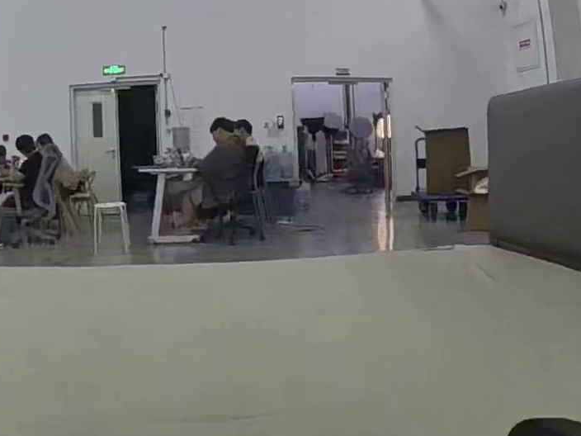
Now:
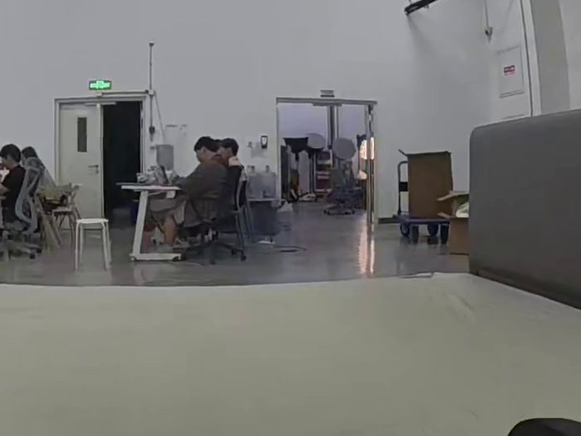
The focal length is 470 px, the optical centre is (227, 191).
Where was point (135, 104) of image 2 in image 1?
[150, 88]
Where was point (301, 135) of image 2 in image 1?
[317, 115]
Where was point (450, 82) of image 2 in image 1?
[465, 58]
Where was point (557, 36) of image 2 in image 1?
[572, 10]
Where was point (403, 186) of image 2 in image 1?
[421, 162]
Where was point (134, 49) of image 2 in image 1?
[146, 34]
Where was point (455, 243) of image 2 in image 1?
[474, 219]
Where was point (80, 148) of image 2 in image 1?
[96, 133]
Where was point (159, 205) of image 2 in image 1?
[177, 187]
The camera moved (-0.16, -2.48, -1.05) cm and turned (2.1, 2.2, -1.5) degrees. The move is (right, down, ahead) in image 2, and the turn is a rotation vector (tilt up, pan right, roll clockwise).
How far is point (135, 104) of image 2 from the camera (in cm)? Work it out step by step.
Match in image 1: (150, 88)
Lens distortion: small
Without the rotation = (150, 88) rotated by (-2.1, -2.2, 1.5) degrees = (134, 103)
Parallax in x = 134 - 135 = -1 px, too small to triangulate
Depth by eye ≈ 718.1 cm
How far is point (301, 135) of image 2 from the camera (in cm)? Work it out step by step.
Match in image 1: (317, 115)
Lens distortion: small
Without the rotation = (317, 115) rotated by (-2.1, -2.2, 1.5) degrees = (300, 135)
Parallax in x = 300 - 301 = -1 px, too small to triangulate
Depth by eye ≈ 771.7 cm
